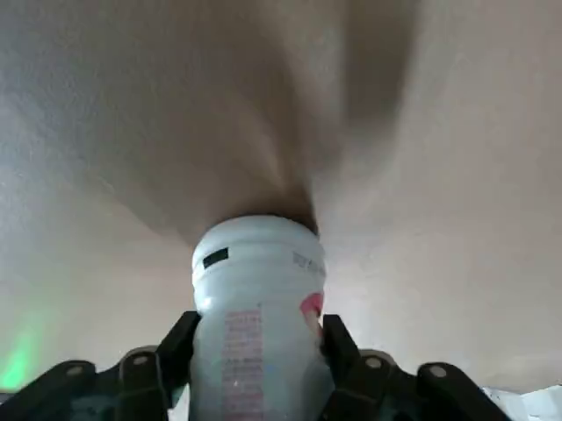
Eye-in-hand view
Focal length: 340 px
Under 40 centimetres from the camera, pixel (392, 245)? True or false? True
Please identify which of pixel (519, 249) and pixel (183, 181) is nearest the camera. Pixel (183, 181)
Compute the depth of pixel (18, 111) in camera coordinates. Measure in centimeters. 9.9 centimetres
Estimate how far from the lens pixel (172, 179) is. Measure in centimeters. 12.6 centimetres
the depth at pixel (188, 330) in centimeters? 13.0 centimetres
distance camera pixel (129, 200)
Measure in centimeters. 13.5 centimetres
